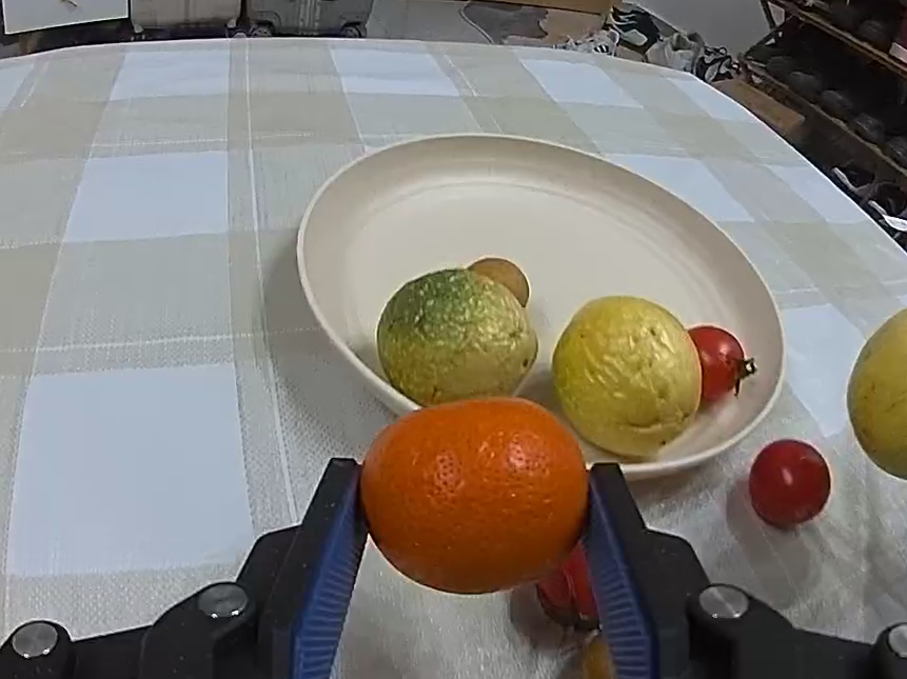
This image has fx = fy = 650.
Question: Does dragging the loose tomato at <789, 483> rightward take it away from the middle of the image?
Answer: Yes.

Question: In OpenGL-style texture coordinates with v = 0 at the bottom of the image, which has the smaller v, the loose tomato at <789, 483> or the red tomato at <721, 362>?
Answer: The loose tomato.

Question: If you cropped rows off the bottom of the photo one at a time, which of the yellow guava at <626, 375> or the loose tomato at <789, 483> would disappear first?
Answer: The loose tomato.

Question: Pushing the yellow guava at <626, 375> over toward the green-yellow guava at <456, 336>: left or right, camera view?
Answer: Left.

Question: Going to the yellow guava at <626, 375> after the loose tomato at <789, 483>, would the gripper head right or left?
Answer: Left.

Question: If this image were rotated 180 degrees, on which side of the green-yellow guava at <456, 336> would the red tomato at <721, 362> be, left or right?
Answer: Left.

